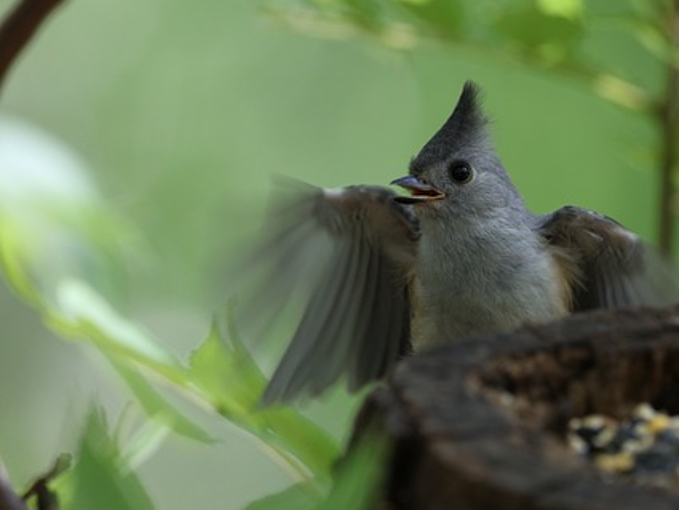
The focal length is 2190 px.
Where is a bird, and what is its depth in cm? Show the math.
Pixel: (438, 261)
Edge pixels: (259, 293), (636, 235)
Span in pixels = sqrt((636 - 259)**2 + (293 - 235)**2) = 381 px
Real span ~ 13.5 cm
Distance = focal length * real span / span in pixels = 2190 * 13.5 / 381 = 77.6 cm
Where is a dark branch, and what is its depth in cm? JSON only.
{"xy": [673, 120], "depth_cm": 79.8}
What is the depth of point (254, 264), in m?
0.73
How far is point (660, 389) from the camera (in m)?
0.58
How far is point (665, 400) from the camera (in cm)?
58.1
